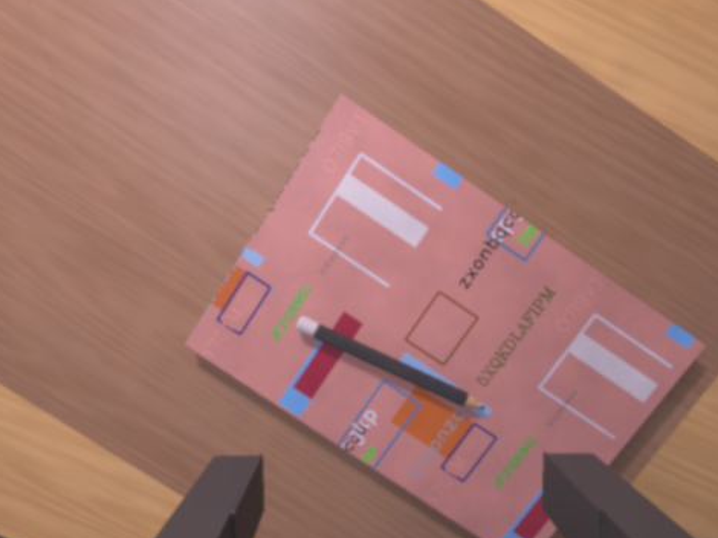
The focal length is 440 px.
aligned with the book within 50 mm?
Yes.
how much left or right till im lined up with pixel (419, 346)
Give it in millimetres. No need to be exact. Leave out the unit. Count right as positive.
+19
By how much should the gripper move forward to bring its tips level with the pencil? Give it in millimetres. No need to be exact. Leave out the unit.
105
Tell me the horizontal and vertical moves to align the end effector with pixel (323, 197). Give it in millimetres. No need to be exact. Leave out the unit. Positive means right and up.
[-27, +81]
